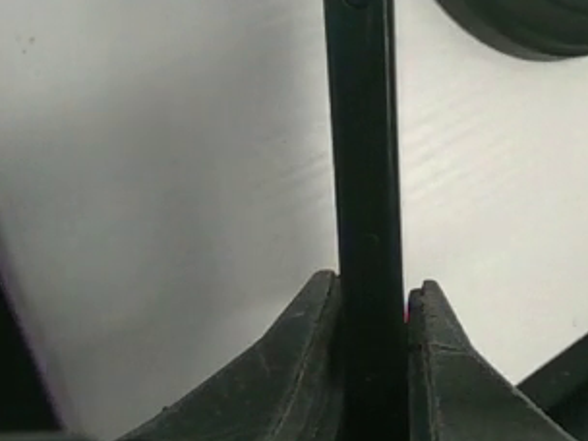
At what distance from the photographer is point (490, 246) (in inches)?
9.36

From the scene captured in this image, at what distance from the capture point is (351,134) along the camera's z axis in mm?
98

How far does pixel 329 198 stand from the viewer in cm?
21.2

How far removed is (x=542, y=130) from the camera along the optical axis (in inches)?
9.58

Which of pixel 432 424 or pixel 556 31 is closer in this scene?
pixel 432 424

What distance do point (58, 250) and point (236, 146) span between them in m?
0.046

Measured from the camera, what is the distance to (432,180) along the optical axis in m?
0.227

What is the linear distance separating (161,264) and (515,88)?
11.4 centimetres

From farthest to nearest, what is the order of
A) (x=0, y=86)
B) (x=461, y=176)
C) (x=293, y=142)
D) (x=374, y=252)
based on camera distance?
(x=461, y=176), (x=293, y=142), (x=0, y=86), (x=374, y=252)

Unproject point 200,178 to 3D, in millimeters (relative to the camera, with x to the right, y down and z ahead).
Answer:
(-21, -10, 197)

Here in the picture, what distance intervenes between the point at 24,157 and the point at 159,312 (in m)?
0.044

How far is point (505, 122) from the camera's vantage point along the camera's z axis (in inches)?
9.32

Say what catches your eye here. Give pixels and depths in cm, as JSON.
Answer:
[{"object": "phone", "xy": [356, 16], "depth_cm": 9.4}]

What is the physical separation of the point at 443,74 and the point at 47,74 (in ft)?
0.336

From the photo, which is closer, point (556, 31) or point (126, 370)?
point (126, 370)

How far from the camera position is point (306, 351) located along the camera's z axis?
0.344 ft

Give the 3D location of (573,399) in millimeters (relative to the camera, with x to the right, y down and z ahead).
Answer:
(90, 58, 262)

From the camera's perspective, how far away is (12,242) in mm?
180
